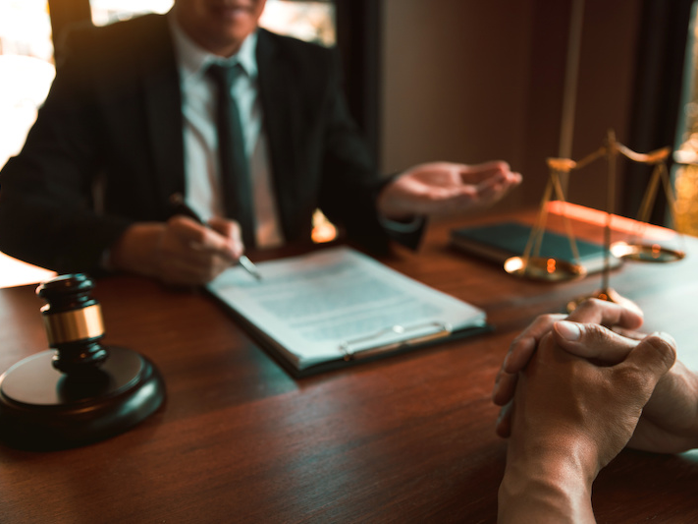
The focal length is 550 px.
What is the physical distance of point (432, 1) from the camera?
3346mm

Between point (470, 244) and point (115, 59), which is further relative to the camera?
point (115, 59)

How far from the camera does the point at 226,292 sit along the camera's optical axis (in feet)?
3.41

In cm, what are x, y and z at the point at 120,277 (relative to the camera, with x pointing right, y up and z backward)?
(-48, -3, -117)

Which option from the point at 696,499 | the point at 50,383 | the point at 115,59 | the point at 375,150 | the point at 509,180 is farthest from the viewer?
the point at 375,150

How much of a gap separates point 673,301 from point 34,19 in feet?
9.39

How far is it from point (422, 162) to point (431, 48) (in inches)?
27.4

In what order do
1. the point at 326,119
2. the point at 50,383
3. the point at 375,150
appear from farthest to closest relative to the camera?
the point at 375,150 → the point at 326,119 → the point at 50,383

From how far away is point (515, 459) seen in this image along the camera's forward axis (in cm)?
50

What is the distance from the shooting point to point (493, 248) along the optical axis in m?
1.24

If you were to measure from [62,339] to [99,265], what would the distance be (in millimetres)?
648

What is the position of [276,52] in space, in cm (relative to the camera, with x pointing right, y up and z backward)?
(-23, 65, -174)

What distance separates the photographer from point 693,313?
932mm

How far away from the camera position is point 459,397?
0.69 meters

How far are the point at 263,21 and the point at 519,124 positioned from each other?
77.9 inches

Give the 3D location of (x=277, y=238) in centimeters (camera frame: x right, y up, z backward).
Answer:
(-23, 8, -178)

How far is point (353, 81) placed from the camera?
3.19 m

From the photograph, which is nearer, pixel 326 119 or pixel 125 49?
pixel 125 49

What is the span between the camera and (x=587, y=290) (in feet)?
3.51

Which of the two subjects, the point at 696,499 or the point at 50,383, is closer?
the point at 696,499

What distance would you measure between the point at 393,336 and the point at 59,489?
1.53 feet

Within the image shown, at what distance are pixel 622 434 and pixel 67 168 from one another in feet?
4.73

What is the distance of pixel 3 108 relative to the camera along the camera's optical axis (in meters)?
2.95
